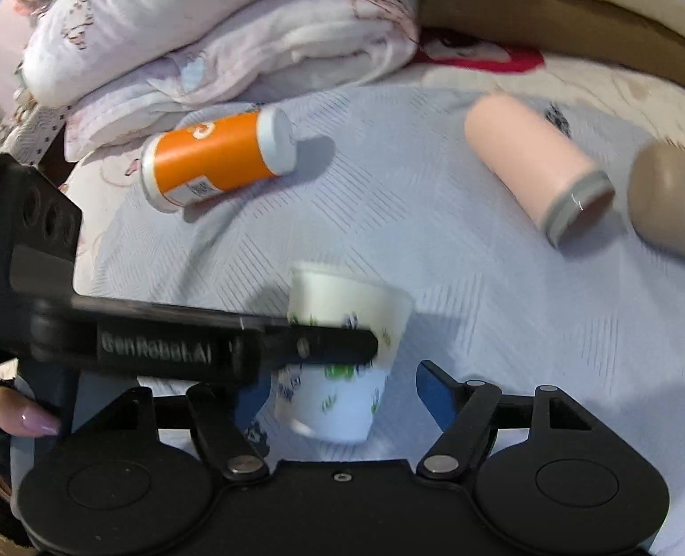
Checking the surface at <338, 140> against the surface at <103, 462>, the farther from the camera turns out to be the surface at <338, 140>.
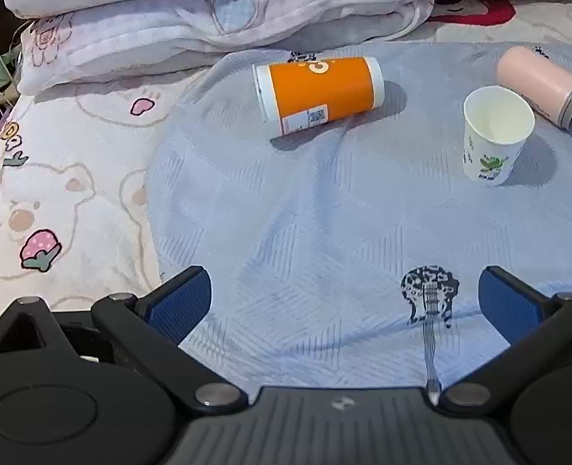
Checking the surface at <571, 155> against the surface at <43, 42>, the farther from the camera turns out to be the surface at <43, 42>.
